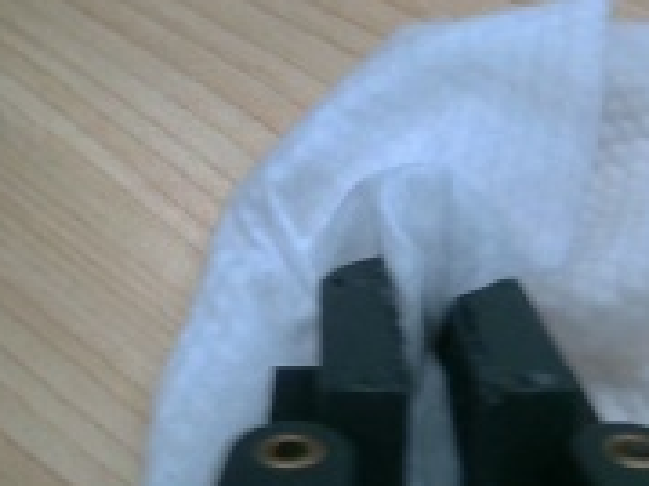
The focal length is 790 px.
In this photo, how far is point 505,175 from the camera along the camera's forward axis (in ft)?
0.362

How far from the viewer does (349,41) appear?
14.9cm

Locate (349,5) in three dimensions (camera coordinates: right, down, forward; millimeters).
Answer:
(5, -46, 154)

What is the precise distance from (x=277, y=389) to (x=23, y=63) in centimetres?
10.0

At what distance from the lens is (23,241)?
131mm

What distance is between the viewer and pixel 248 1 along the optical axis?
0.513 feet

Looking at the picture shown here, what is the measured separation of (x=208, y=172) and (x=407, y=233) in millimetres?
49

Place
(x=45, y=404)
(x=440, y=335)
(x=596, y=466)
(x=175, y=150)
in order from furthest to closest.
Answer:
1. (x=175, y=150)
2. (x=45, y=404)
3. (x=440, y=335)
4. (x=596, y=466)

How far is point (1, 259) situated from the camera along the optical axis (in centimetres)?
12.9

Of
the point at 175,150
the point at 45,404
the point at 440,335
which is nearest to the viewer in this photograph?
the point at 440,335

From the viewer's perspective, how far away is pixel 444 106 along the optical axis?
12.1 cm

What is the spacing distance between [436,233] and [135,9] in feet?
0.293

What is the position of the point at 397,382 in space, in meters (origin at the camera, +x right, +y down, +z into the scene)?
(0.007, 0.014, 0.076)

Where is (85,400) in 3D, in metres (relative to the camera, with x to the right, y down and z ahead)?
(-0.035, 0.023, 0.115)

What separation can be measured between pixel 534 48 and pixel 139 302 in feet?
0.241

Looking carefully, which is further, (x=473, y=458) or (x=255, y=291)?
(x=255, y=291)

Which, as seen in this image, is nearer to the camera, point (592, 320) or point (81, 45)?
point (592, 320)

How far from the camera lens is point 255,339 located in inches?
3.89

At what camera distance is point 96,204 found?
0.437 feet

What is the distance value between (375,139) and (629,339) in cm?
4.6

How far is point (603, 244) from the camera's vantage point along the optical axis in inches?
4.01

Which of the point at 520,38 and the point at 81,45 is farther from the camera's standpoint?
the point at 81,45

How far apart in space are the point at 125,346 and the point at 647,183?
0.263ft
